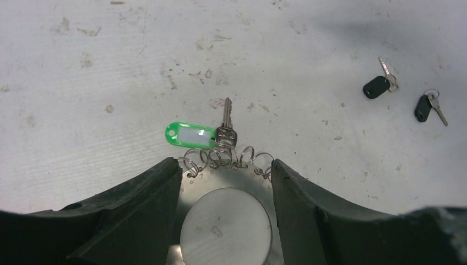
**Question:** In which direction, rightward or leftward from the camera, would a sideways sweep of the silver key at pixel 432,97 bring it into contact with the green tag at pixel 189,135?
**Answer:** Leftward.

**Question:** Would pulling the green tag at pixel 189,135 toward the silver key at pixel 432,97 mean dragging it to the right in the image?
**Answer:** Yes.

